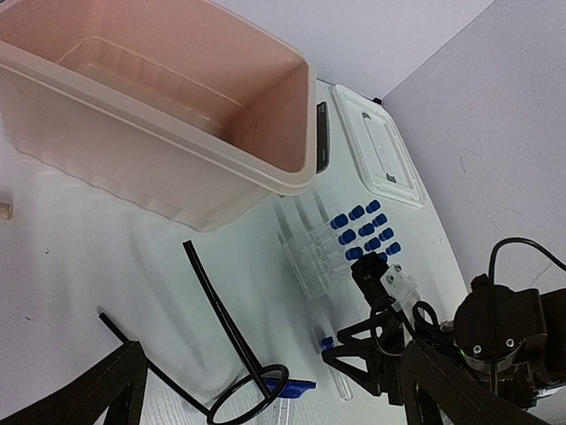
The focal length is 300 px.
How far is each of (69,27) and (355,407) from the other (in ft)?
1.81

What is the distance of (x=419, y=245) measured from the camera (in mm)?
552

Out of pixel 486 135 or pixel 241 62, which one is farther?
pixel 486 135

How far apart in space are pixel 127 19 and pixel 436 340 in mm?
475

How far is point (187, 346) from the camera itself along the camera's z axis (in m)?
0.25

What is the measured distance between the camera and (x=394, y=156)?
670mm

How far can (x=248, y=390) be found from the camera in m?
0.25

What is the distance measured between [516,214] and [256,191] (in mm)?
653

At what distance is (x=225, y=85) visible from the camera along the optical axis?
35.3 centimetres

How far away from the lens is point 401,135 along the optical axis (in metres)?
0.73

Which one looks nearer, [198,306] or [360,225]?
[198,306]

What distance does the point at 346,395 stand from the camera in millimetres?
305

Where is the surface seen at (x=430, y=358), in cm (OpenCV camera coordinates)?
(4.8, 4.6, 7.6)

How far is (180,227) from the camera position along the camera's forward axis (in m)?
0.30

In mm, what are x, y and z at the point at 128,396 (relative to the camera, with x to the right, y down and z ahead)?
(-49, 63, 79)

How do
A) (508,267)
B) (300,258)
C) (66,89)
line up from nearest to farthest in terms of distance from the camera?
(66,89) → (300,258) → (508,267)

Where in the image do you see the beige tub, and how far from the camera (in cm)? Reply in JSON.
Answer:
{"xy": [178, 169], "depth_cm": 21.4}

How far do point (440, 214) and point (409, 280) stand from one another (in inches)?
21.03
